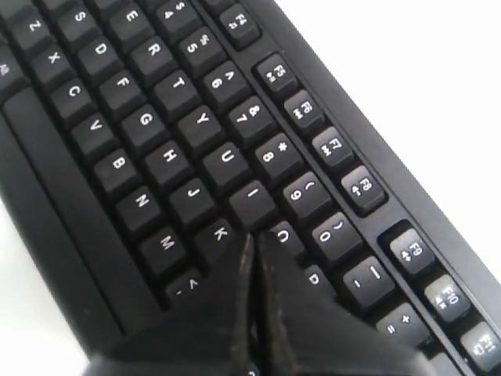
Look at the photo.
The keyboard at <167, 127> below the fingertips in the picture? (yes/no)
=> No
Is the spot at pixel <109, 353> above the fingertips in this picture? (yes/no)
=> No
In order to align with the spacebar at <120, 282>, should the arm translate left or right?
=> Left
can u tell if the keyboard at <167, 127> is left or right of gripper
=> Left
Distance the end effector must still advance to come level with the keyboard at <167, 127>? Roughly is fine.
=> Approx. 2 inches
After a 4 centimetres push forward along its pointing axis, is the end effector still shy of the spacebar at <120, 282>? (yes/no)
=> No
